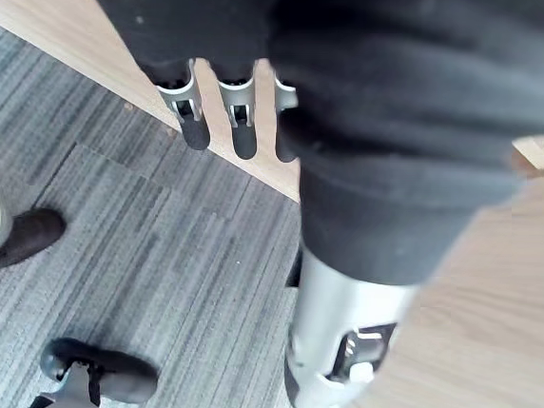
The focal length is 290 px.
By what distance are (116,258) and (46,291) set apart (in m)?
0.114

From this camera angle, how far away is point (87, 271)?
51.1 cm

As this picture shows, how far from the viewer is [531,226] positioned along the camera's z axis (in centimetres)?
31.1

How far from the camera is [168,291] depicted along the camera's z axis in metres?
0.558

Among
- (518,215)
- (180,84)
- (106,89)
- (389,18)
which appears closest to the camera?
(389,18)

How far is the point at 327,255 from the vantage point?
6.9 cm

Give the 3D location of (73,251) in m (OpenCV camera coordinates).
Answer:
(-0.346, 0.083, 0.507)

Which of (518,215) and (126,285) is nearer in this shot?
(518,215)

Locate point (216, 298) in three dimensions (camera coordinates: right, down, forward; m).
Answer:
(-0.115, 0.195, 0.592)

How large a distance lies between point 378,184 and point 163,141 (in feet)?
1.969

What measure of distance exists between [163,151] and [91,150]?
0.122 m

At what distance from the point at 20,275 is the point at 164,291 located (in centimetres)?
22.6

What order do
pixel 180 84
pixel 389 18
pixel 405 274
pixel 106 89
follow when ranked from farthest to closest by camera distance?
pixel 106 89 > pixel 180 84 > pixel 405 274 > pixel 389 18

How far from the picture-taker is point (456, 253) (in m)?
0.375

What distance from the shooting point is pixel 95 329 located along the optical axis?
50.4 centimetres

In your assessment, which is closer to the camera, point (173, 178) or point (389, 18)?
point (389, 18)

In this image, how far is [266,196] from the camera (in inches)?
26.20

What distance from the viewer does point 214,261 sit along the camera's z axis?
600 millimetres

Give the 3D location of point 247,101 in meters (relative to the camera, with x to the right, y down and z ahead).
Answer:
(-0.013, -0.056, 0.157)

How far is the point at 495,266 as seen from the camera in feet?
1.089

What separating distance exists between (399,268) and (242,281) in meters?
0.583

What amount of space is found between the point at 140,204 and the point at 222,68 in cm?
49.9

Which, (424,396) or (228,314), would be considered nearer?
(424,396)
